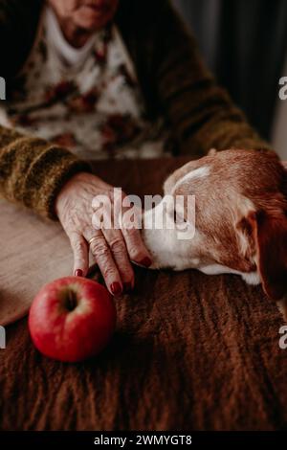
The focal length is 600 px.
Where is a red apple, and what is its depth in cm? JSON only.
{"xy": [72, 319], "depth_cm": 49.0}
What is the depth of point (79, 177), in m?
0.66
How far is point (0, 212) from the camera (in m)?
0.67
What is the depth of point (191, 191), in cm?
60.7
